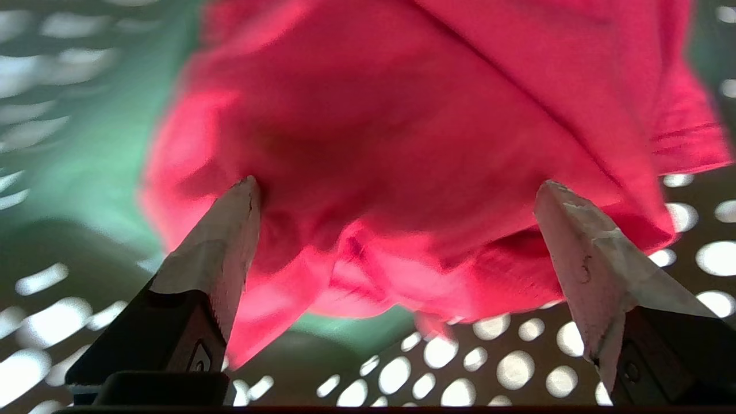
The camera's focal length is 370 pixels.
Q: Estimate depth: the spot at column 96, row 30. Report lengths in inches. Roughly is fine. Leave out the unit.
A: 6
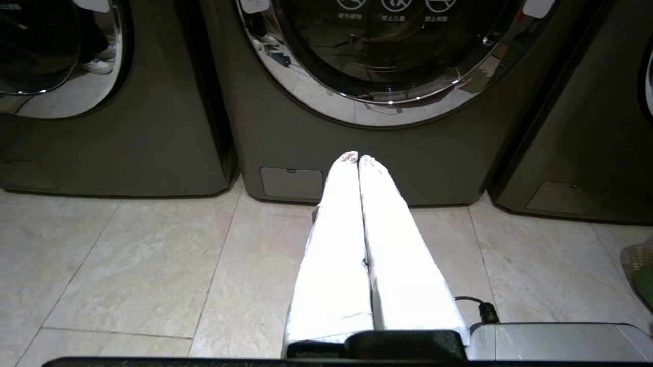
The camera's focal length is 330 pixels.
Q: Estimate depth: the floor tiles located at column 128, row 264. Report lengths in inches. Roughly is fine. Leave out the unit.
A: 32
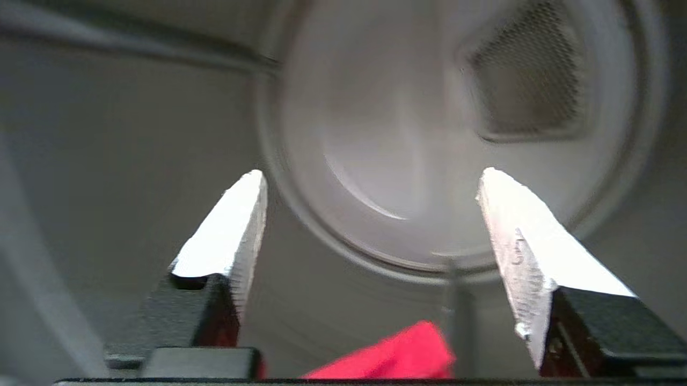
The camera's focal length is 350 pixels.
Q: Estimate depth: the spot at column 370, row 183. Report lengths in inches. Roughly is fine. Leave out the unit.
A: 28
